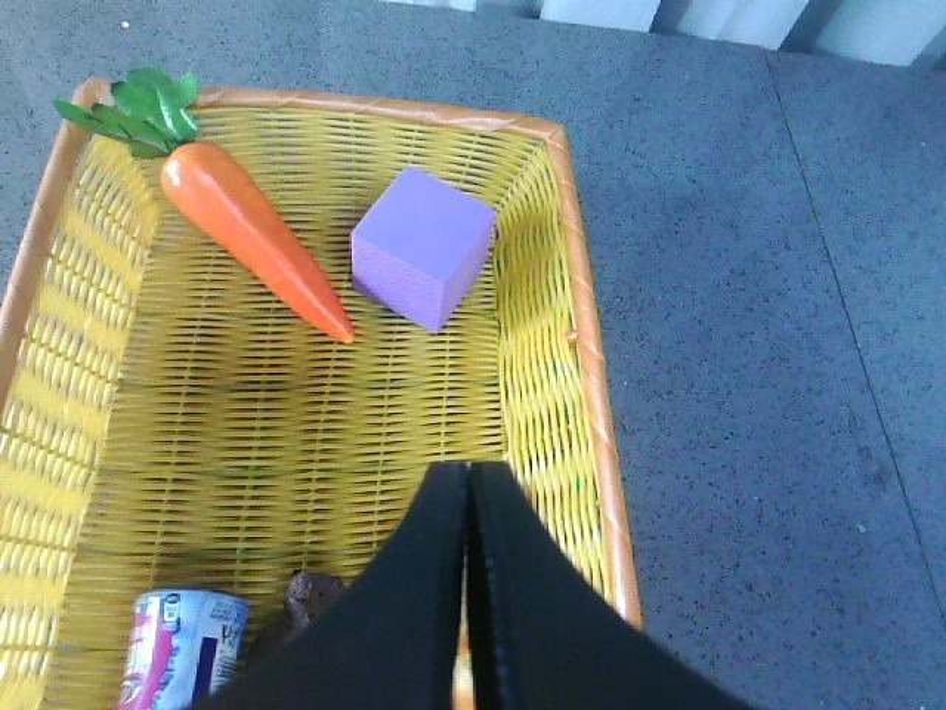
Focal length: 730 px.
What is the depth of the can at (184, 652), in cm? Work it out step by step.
Actual size: about 4.2 cm
Endpoints: (132, 644), (235, 661)
Size in the image = sqrt((235 - 132)^2 + (661 - 644)^2) = 104 px
Distance from the camera = focal length * actual size / size in the image = 730 * 4.2 / 104 = 29.5 cm
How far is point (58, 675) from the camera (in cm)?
32.5
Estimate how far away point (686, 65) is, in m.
0.602
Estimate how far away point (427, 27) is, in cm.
57.1
